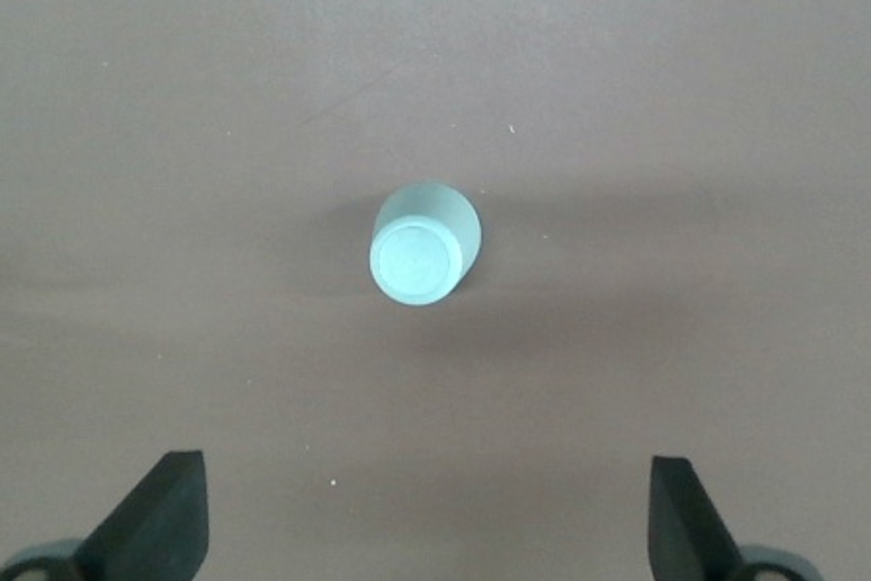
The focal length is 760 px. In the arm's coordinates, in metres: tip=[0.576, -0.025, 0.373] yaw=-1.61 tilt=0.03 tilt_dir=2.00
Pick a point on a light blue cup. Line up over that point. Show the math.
Light blue cup: at (427, 231)
Going straight down, the gripper lands at: (478, 218)
Error right in the picture ≈ -0.028 m
Error up in the picture ≈ 0.004 m
Picture right, in the arm's axes = (cos(yaw), sin(yaw)) = (cos(-1.61), sin(-1.61)) = (-0.039, -0.999)
Picture up, in the arm's axes = (-sin(yaw), cos(yaw)) = (0.999, -0.039)
Move = error right * picture right + error up * picture up = -0.028 * (-0.039, -0.999) + 0.004 * (0.999, -0.039) = (0.005, 0.028) m
Target = tip + move = (0.576, -0.025) + (0.005, 0.028) = (0.581, 0.003) m
Distance to move = sqrt(0.005^2 + 0.028^2) = 0.028 m
Lined up to begin with (within 0.02 m)? 0.028 >= 0.02, so no
